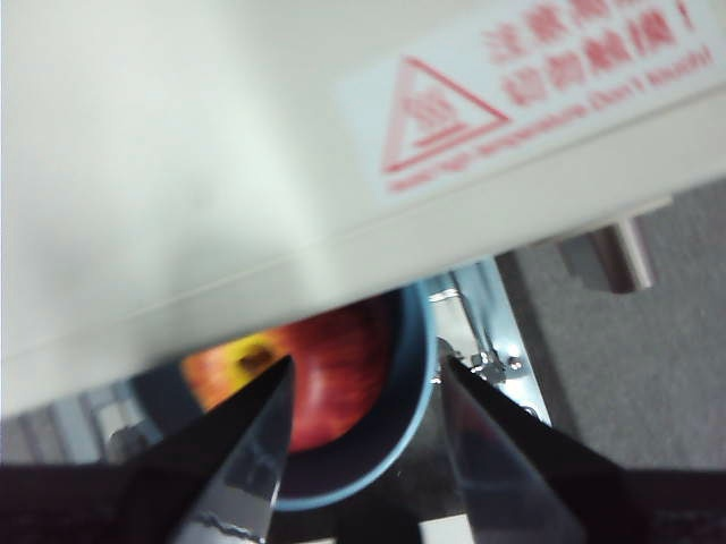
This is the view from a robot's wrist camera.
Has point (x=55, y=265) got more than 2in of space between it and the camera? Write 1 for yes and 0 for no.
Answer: 1
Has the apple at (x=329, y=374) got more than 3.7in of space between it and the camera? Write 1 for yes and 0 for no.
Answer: 1
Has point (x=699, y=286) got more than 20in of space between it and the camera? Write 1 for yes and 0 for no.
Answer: 0
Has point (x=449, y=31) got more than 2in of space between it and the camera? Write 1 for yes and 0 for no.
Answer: 1
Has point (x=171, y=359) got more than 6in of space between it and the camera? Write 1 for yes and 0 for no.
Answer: 0
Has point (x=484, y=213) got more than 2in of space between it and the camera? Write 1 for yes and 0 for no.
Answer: 1
